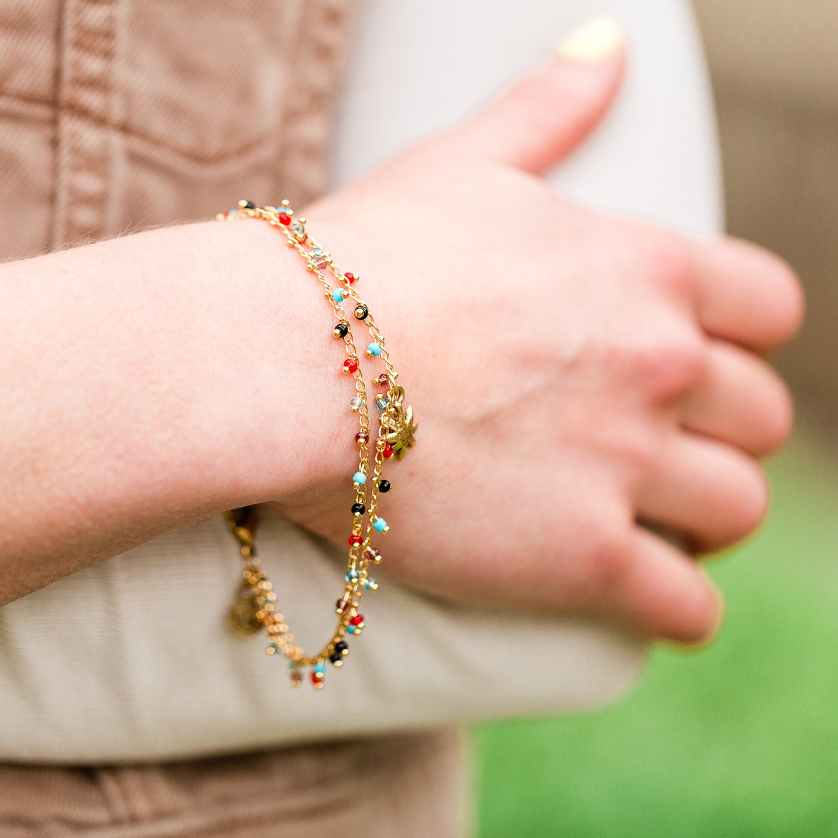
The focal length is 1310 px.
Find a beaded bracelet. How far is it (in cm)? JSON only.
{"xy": [363, 478], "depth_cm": 20.6}
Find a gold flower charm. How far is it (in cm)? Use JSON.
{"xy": [399, 425], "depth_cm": 20.8}
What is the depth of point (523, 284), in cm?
22.9
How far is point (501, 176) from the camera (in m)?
0.24
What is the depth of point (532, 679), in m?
0.25
